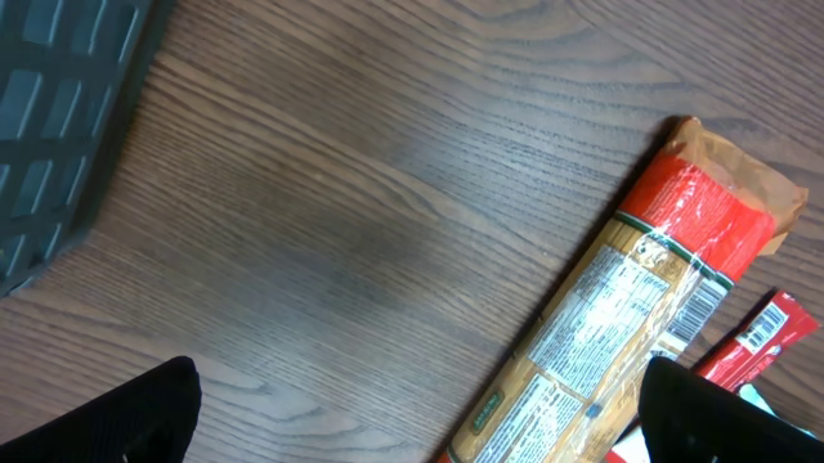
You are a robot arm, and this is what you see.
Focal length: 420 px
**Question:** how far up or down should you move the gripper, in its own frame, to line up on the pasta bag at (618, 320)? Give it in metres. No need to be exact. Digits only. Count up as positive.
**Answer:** -0.08

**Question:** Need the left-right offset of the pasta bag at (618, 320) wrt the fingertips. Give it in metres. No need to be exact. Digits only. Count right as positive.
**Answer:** +0.12

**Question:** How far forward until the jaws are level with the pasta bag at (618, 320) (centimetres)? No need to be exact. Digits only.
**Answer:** 12

